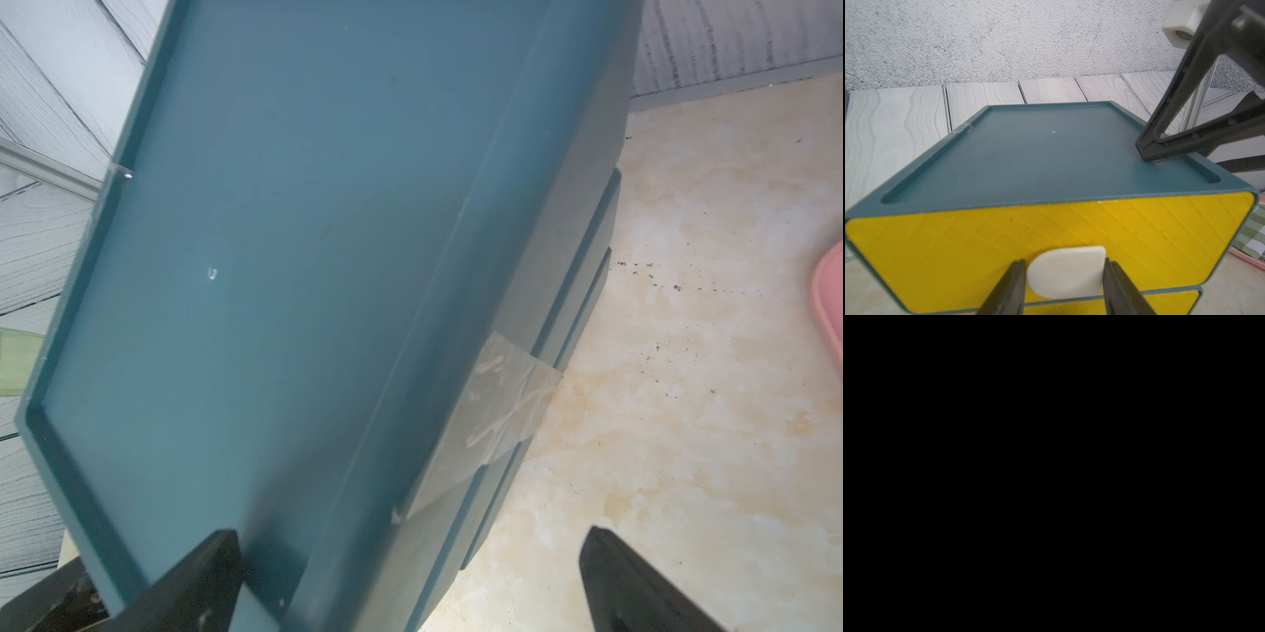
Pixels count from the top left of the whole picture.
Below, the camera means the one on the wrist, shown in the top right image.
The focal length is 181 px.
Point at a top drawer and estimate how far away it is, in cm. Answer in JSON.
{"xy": [975, 244], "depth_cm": 8.3}
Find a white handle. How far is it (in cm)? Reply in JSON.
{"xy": [1068, 280], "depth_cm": 9.0}
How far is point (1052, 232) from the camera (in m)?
0.084
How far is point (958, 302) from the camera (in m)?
0.098
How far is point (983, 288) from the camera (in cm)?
9.5
